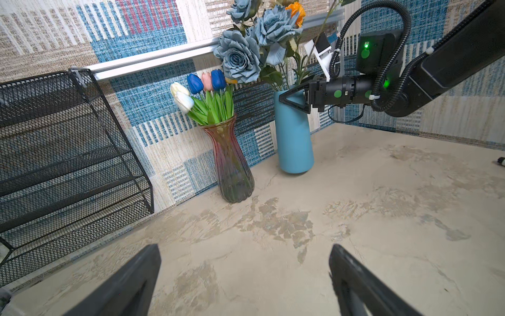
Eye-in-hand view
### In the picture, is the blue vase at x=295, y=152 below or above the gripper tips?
above

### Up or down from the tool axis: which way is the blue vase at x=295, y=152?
down

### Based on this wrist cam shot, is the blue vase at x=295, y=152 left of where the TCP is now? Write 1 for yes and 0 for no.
0

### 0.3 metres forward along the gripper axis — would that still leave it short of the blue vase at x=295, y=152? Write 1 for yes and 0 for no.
1

